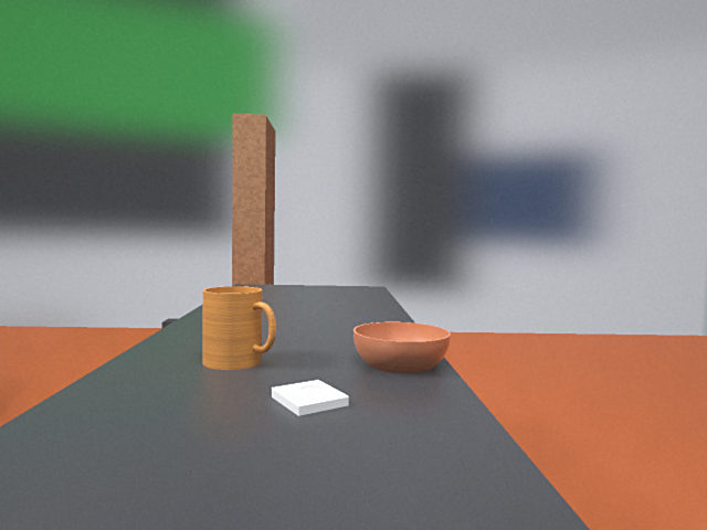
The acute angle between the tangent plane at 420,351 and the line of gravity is 9 degrees.
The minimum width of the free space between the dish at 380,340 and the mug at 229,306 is 11.4 cm.
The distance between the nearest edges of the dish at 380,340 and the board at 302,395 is 10.0 cm.
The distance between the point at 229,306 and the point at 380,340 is 21.5 cm.
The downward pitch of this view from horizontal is 4 degrees.
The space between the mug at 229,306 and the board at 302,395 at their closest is 10.7 cm.
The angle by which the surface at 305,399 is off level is 3 degrees.
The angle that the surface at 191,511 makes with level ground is 0 degrees.
